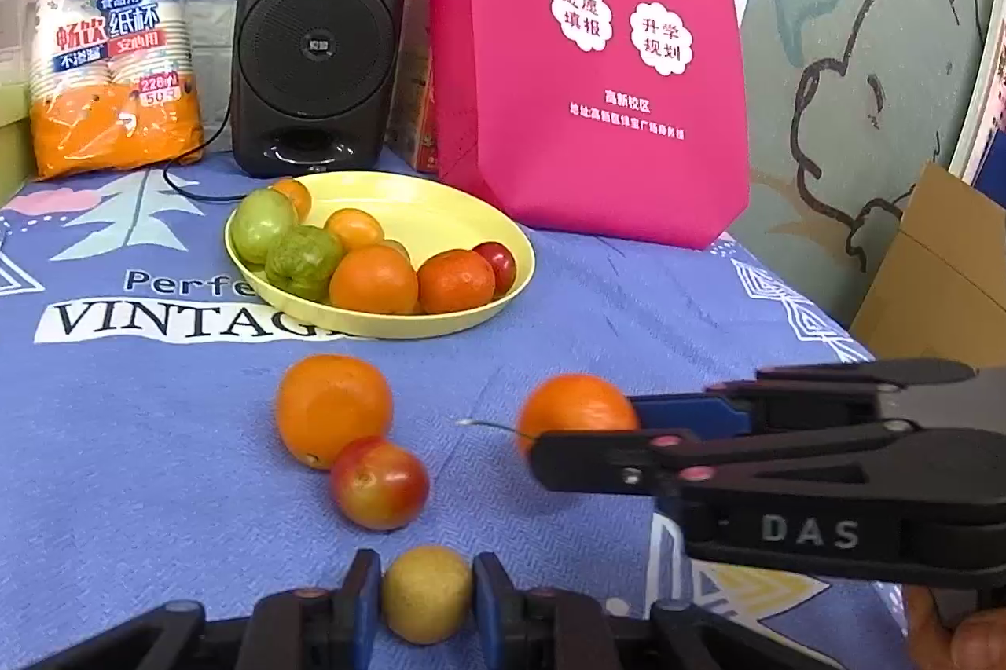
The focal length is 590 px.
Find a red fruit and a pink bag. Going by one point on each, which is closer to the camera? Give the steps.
Red fruit: at (380, 483), depth: about 18.1 cm
Pink bag: at (586, 63), depth: about 39.2 cm
Depths: 18.1 < 39.2
Answer: red fruit
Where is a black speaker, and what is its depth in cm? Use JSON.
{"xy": [319, 39], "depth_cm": 36.3}
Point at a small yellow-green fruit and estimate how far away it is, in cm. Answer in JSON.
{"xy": [425, 594], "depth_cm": 14.2}
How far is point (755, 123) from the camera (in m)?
0.66
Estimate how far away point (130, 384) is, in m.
0.22
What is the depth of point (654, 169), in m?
0.44
